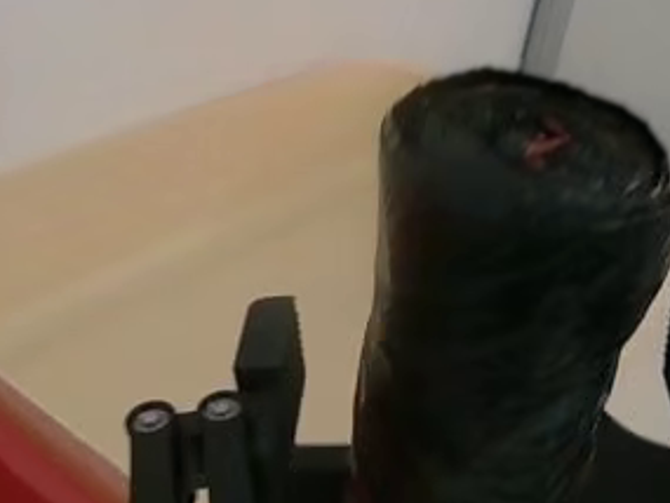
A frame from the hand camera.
Question: Which one is closer up, the surface at (304, 116) or the surface at (151, 478)?
Answer: the surface at (151, 478)

Question: Looking from the camera, how much further away is the surface at (128, 247) than the surface at (257, 459)?
Answer: around 353 mm

Question: Straight-line distance, the surface at (90, 132) to the surface at (304, 116)?
Answer: around 167 mm

Question: The surface at (90, 132) or the surface at (492, 424), farther from camera?
Answer: the surface at (90, 132)

Question: Estimate how far from the lens the surface at (128, 222) is.
Answer: around 505 mm

